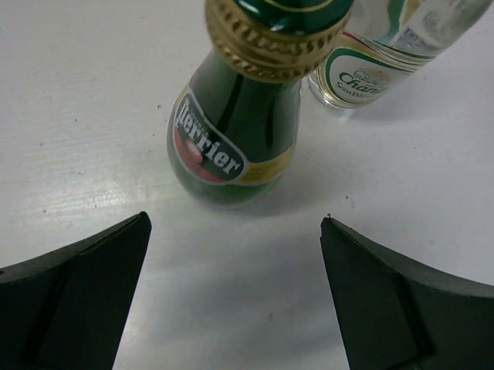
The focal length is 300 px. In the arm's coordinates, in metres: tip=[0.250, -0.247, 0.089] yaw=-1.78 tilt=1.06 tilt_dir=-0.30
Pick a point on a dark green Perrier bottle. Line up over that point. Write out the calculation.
Dark green Perrier bottle: pixel (236, 130)
Spot straight below the gripper: (220, 228)
Error right in the image ≈ -0.007 m (as if seen from straight overhead; perspective puts the point's pixel right of the landing spot)
Error up in the image ≈ 0.026 m
Image right, in the arm's axes = (cos(yaw), sin(yaw)) = (cos(-1.78), sin(-1.78)) = (-0.208, -0.978)
Image up, in the arm's axes = (-sin(yaw), cos(yaw)) = (0.978, -0.208)
Move = error right × image right + error up × image up = -0.007 × (-0.208, -0.978) + 0.026 × (0.978, -0.208) = (0.027, 0.001) m
Goal = tip + move = (0.250, -0.247) + (0.027, 0.001) = (0.277, -0.246) m
Distance to move = √(0.027² + 0.001²) = 0.027 m
Lined up before moving (within 0.02 m)? 0.027 ≥ 0.02, so no
